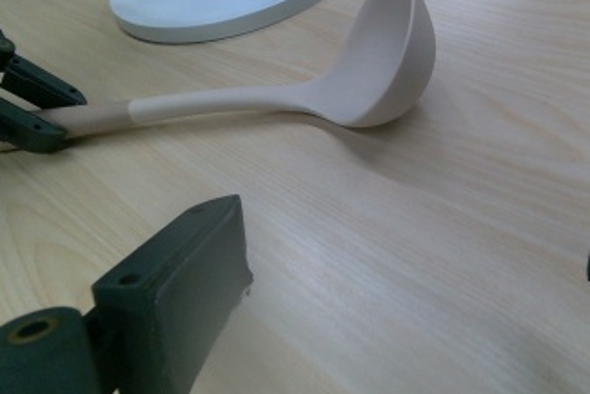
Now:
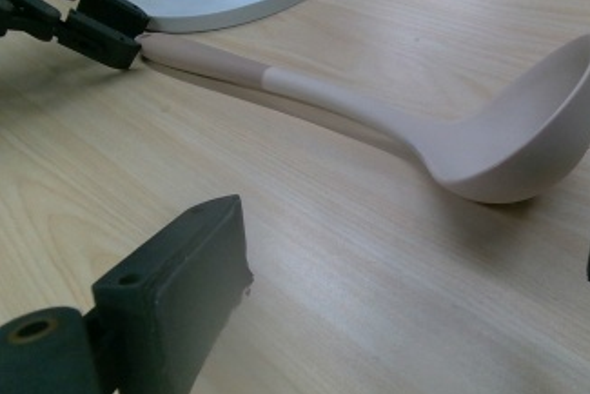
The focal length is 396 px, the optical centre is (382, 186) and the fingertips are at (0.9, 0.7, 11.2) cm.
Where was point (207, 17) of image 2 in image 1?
[206, 27]
